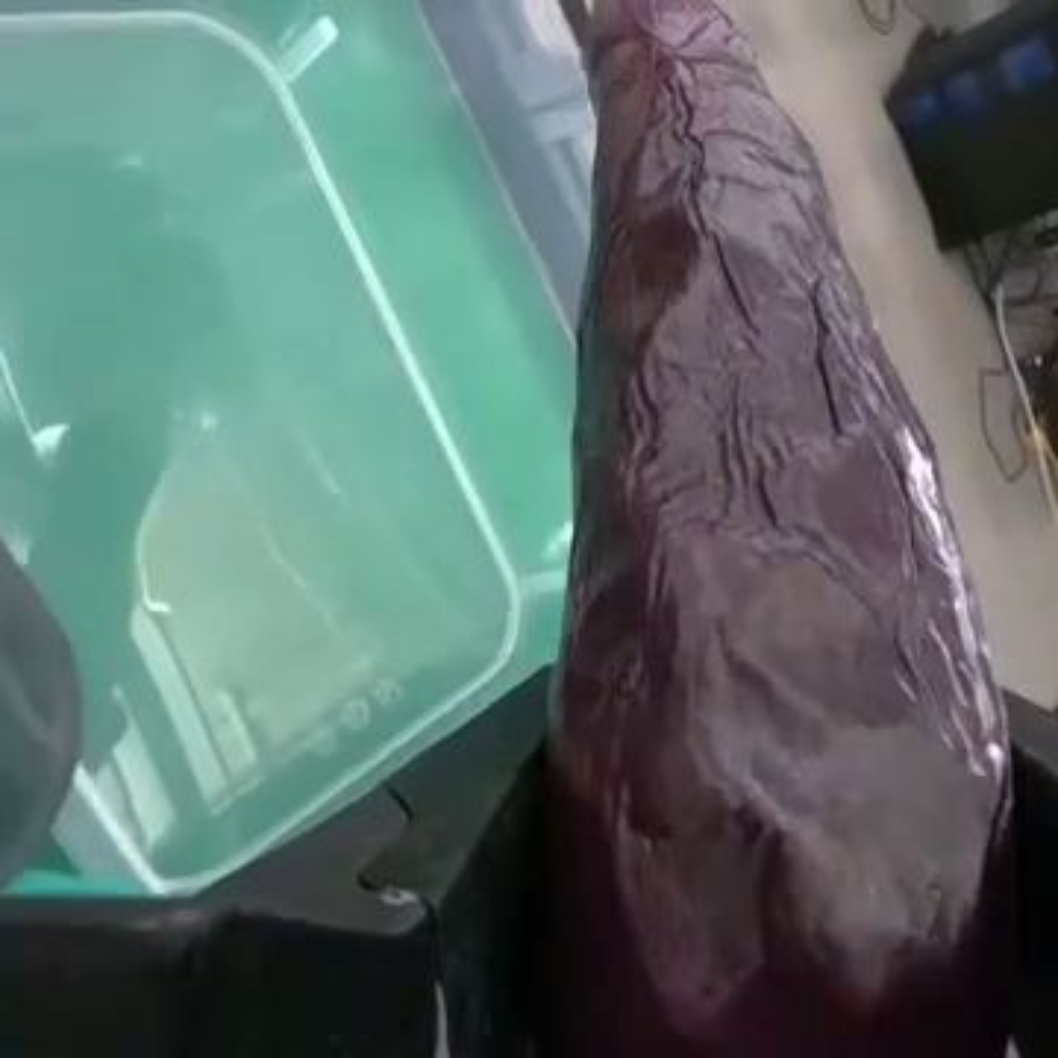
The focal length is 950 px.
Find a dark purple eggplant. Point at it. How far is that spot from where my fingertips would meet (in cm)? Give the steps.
Where the fingertips would meet: pixel (731, 704), depth ≈ 11.0 cm
Dark purple eggplant: pixel (768, 589), depth ≈ 7.7 cm
Ahead = object depth - fingertip depth = 7.7 - 11.0 = -3.3 cm
Right of the fingertips ≈ 0.0 cm
Down from the fingertips ≈ -1.5 cm
Total distance = sqrt(ahead^2 + right^2 + down^2) = sqrt((-3.3)^2 + 0.0^2 + (-1.5)^2) = 3.6 cm
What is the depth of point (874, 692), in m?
0.074
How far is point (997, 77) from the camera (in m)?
2.512
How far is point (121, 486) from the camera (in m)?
0.205
